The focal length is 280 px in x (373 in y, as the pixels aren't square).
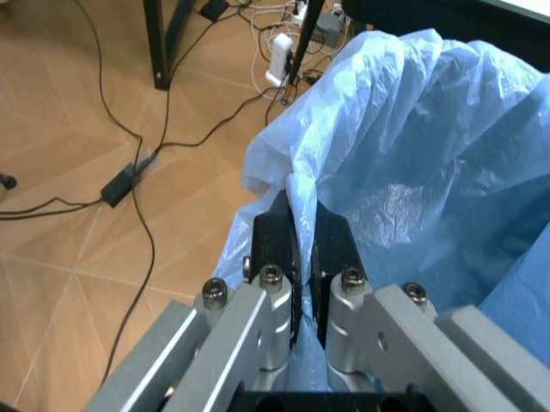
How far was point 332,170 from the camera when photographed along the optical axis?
157mm

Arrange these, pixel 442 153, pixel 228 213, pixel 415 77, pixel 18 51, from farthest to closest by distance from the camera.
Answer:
pixel 18 51
pixel 228 213
pixel 442 153
pixel 415 77

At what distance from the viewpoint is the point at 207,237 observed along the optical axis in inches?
36.82

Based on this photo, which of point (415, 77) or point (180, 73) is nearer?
point (415, 77)

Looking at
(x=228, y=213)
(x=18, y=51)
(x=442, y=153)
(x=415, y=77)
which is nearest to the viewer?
(x=415, y=77)

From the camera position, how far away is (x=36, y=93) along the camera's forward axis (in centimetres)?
105.6

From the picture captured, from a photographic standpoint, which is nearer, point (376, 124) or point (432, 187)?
point (376, 124)

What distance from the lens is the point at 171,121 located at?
1122 mm

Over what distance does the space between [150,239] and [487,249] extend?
891mm

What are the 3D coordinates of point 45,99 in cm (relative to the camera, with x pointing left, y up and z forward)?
(86.8, 30.8, 105.0)

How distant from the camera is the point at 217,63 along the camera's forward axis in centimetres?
133.0

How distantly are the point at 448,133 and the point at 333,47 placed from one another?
156.7 cm

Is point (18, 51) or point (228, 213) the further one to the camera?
point (18, 51)

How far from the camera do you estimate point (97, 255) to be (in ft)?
2.75

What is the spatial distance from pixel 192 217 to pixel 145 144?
304 millimetres

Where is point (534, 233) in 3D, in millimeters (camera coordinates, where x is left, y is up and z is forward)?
(-156, -11, 166)

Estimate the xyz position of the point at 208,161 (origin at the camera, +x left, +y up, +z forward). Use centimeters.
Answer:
(24.9, 13.3, 107.0)

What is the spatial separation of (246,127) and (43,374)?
88.2 cm

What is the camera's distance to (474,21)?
0.847ft

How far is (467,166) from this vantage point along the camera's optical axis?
175 mm

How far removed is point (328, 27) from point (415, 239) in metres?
1.54

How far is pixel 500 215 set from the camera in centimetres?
17.5

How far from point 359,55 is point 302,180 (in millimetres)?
69
